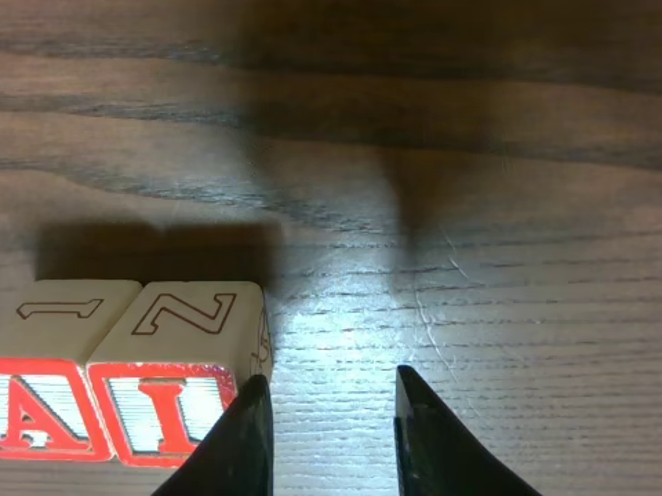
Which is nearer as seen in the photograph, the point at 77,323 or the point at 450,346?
the point at 77,323

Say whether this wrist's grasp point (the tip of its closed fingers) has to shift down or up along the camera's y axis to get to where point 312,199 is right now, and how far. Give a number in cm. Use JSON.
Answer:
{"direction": "up", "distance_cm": 4.5}

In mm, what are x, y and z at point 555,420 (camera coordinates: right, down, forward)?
(63, 49, 126)

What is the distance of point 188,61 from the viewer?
0.289 feet

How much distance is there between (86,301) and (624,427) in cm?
14.6

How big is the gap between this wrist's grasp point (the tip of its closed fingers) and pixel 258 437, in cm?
2.4

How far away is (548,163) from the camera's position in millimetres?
94

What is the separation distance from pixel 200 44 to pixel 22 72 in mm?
39

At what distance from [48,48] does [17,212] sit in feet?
0.132

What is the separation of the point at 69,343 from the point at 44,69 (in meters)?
0.057

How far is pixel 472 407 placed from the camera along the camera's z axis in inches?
4.94

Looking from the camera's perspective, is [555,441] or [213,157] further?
[555,441]

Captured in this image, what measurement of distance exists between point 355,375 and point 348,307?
2.2 centimetres

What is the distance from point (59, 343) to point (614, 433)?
14.5 cm

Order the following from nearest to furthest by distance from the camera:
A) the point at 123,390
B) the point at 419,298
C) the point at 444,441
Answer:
1. the point at 444,441
2. the point at 123,390
3. the point at 419,298

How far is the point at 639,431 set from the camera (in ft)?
0.416

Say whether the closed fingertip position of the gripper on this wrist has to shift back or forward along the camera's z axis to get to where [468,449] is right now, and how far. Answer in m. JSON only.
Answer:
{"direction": "back", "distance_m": 0.033}

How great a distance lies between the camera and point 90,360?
0.282 feet

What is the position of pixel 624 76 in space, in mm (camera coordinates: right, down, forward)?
(56, -33, 86)

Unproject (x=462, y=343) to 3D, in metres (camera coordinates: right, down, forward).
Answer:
(0.034, 0.025, 0.116)

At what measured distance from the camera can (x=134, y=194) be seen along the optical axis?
0.332ft

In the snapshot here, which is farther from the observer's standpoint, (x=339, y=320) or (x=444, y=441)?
(x=339, y=320)

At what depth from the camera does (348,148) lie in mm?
95

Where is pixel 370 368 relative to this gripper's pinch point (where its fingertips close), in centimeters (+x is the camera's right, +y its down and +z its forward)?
(1.3, -0.2, 2.6)

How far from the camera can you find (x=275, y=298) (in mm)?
112

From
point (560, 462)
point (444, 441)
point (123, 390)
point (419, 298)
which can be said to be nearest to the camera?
point (444, 441)

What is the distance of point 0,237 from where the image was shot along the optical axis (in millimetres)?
108
